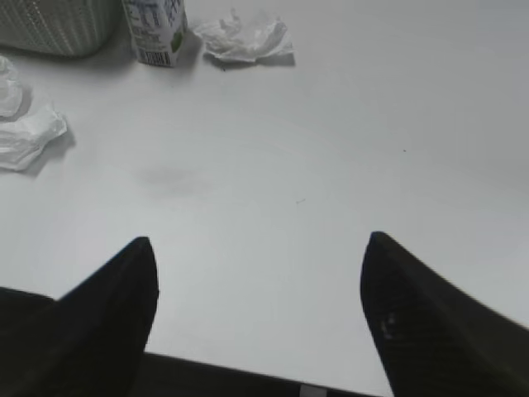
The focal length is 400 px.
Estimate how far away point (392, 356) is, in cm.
10.2
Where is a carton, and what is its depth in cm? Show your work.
Location: (152, 33)
Edges: (130, 33), (184, 33)
Apparent span = 184 - 130 = 54 px
True span ≈ 5.8 cm
Depth = focal length * true span / apparent span = 400 * 5.8 / 54 = 43.0 cm
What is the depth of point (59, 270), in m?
0.32
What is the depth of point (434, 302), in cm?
8.3
